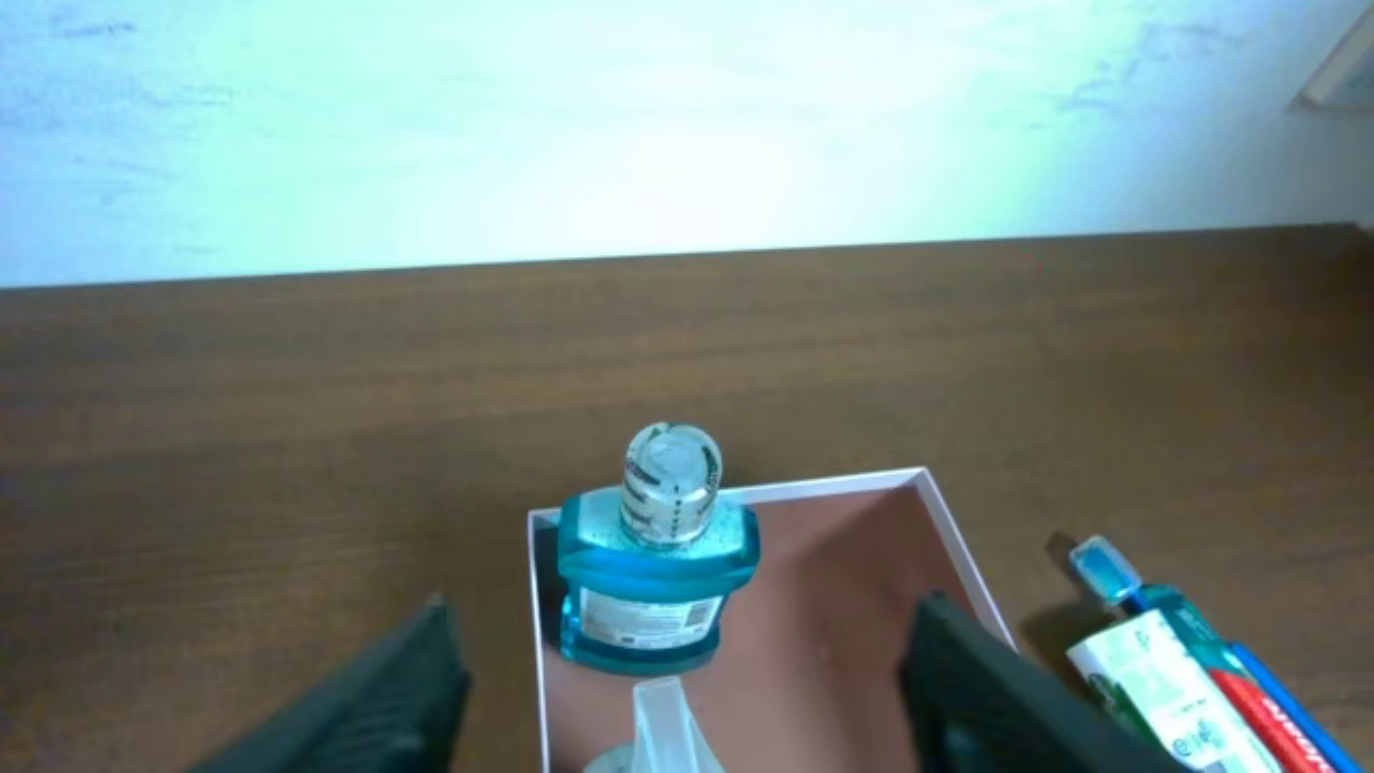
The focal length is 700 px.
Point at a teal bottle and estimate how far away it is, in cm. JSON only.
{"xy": [660, 550], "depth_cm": 25.2}
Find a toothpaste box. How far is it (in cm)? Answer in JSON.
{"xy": [1138, 666], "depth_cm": 35.6}
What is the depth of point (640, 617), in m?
0.29
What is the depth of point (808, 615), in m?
0.38
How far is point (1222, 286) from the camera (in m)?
0.65
